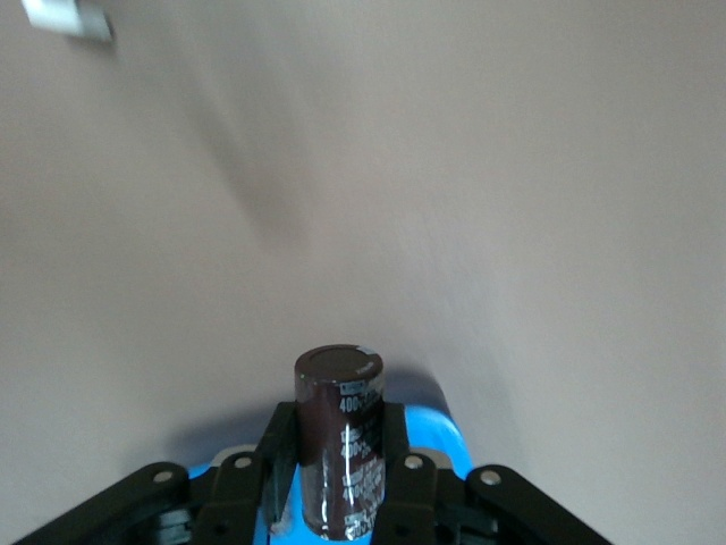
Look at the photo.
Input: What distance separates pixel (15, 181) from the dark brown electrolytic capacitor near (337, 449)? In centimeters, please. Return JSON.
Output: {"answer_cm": 25.3}
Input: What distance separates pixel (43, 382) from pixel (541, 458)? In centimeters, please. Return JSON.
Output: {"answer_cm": 38.1}
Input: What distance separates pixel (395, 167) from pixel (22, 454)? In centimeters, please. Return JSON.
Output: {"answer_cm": 35.5}
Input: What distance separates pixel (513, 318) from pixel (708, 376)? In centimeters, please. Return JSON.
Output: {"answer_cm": 16.3}
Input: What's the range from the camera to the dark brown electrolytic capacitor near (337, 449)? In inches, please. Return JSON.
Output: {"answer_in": 5.7}
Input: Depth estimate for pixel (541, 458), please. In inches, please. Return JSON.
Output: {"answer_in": 13.9}
